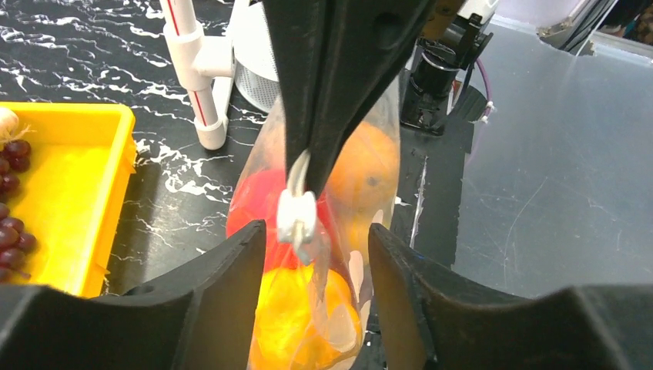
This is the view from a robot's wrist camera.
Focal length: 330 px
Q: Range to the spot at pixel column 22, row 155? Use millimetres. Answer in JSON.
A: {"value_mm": 383}
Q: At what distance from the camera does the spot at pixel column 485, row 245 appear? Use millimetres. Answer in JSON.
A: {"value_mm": 416}
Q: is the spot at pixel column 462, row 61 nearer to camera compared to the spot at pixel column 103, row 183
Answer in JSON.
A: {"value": false}
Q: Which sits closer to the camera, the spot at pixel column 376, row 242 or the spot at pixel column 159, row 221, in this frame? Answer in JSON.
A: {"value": "spot at pixel column 376, row 242"}
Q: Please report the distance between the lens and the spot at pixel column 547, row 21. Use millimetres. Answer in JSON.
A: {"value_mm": 673}
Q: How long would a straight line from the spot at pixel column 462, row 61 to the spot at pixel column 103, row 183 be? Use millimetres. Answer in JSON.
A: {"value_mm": 454}
